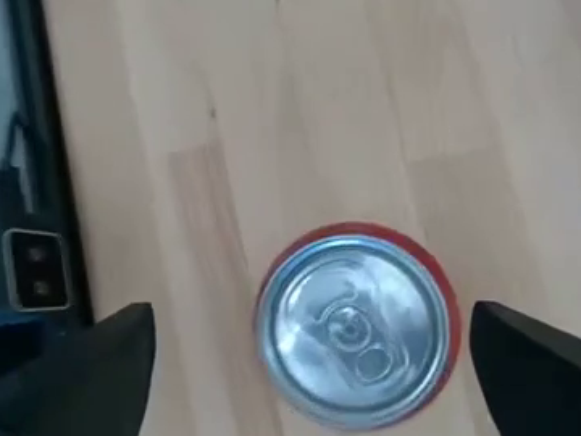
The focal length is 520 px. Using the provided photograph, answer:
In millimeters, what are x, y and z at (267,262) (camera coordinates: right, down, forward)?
(-13, 24, 283)

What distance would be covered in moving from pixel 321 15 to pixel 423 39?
57 mm

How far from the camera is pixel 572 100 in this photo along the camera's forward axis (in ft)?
0.870

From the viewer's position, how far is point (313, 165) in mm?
284

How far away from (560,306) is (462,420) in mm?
72

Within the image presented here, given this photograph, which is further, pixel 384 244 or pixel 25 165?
pixel 25 165

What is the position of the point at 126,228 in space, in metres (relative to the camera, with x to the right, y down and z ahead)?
(-0.095, 0.006, 0.301)

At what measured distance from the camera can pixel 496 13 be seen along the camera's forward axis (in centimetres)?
27.7

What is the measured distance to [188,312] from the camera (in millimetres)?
288

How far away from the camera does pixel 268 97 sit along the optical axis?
29.4cm

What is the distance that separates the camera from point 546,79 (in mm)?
268

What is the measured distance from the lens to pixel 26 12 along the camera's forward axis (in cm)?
32.8

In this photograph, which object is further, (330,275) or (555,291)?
(555,291)

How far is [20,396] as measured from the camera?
63 millimetres

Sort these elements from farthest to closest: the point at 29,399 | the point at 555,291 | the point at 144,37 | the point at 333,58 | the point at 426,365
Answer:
the point at 144,37 → the point at 333,58 → the point at 555,291 → the point at 426,365 → the point at 29,399

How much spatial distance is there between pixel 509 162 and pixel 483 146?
1.5 centimetres

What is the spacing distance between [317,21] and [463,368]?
0.650 ft

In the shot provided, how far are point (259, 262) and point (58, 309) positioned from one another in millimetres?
110

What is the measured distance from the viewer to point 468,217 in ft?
0.875

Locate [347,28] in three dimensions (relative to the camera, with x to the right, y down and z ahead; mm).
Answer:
(31, -103, 290)

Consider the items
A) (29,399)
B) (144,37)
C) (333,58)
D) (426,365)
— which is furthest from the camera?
(144,37)

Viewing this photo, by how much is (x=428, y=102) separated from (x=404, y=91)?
0.045 ft
